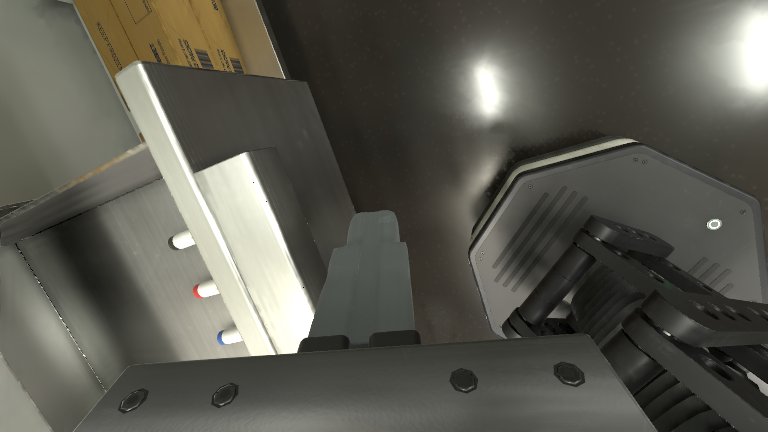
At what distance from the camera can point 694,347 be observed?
29.1cm

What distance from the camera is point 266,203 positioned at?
15.0 centimetres

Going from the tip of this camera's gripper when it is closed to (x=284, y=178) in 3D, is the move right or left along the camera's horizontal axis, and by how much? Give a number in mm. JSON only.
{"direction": "left", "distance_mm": 47}

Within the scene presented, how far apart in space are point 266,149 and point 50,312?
0.596 metres

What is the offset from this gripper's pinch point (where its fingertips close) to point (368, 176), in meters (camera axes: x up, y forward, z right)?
(0.138, 0.898, -0.047)

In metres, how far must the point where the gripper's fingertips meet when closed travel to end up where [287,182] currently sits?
0.055

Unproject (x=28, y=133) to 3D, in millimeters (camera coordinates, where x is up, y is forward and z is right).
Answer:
(211, 830, -910)

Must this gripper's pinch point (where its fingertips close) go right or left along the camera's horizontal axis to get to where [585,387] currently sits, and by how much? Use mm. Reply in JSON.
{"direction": "right", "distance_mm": 36}

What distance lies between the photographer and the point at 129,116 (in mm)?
1027

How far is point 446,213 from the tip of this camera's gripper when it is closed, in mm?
877

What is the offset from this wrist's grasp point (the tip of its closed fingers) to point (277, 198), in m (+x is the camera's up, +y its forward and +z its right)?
(0.019, 0.003, -0.048)

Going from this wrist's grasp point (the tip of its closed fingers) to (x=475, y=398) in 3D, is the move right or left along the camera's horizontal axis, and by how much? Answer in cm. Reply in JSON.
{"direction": "right", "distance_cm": 1.8}

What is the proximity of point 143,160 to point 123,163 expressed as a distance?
0.014m

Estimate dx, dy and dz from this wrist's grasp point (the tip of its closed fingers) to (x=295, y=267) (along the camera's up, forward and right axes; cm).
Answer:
(-1.5, 0.4, -4.0)

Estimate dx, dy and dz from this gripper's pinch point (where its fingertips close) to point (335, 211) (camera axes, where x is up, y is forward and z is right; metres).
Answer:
(0.014, 0.114, -0.037)

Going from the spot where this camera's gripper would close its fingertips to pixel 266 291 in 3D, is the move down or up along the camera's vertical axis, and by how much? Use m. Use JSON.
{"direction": "down", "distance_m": 0.028}

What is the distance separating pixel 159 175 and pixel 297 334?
26.4cm

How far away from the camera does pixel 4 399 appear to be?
27.7 centimetres

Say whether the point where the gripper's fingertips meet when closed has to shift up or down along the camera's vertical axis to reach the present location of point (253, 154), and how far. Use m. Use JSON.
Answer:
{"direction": "up", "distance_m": 0.038}

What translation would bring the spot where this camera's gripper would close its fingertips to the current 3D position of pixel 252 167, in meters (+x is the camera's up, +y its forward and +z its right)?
(0.032, -0.006, -0.056)
